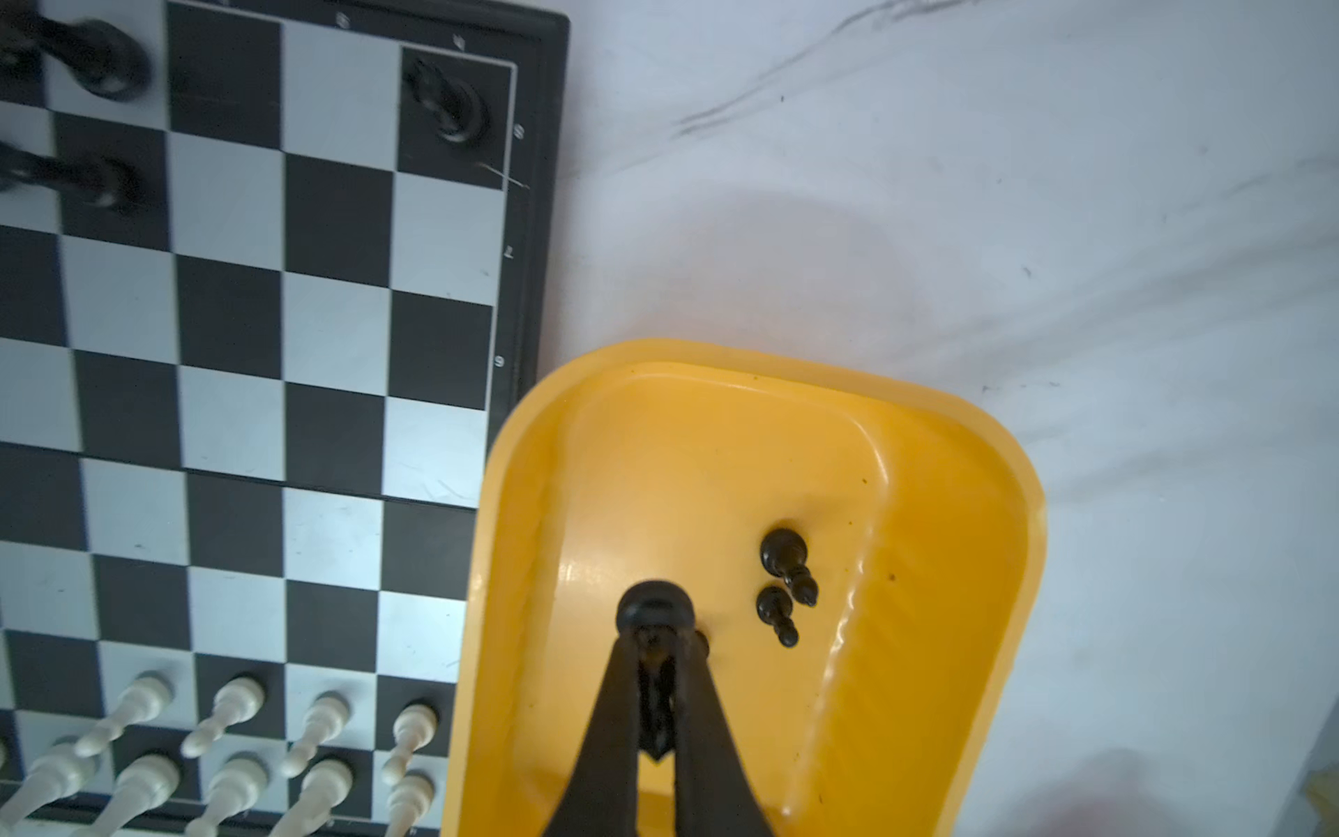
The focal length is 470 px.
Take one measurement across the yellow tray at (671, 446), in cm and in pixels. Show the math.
Real span ≈ 16.2 cm
Edges: (470, 578), (1017, 643)
Span in the image = √((1017 - 470)² + (643 - 578)²) = 551 px
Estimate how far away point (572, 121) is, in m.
0.170
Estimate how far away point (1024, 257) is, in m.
0.184
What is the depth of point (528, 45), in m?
0.147
